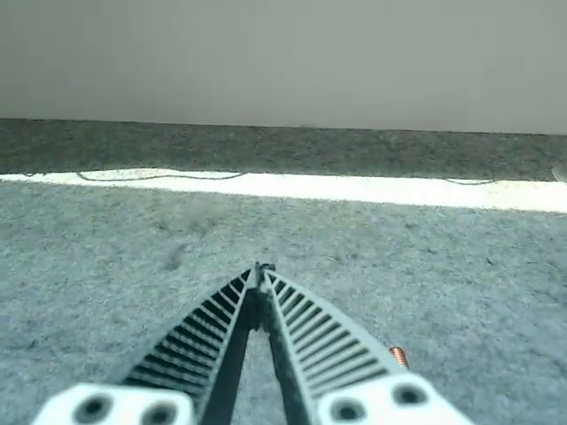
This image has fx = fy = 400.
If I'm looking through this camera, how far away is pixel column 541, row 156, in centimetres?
Depth: 42.8 cm.

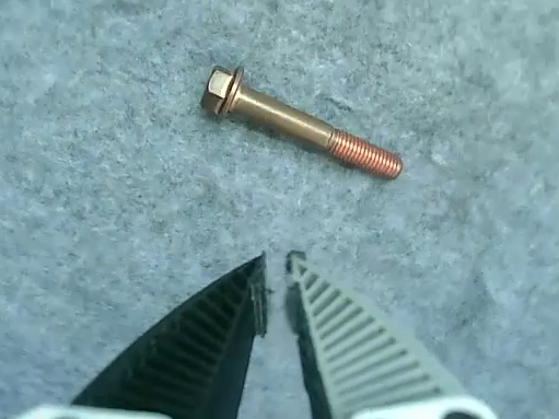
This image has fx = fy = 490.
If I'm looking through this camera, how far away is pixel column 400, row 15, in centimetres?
Depth: 16.7 cm.

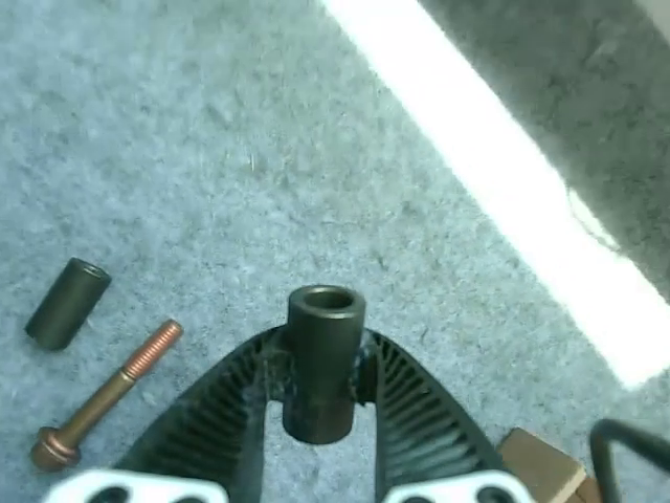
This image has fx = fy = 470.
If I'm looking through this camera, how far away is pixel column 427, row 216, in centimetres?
Depth: 23.9 cm.

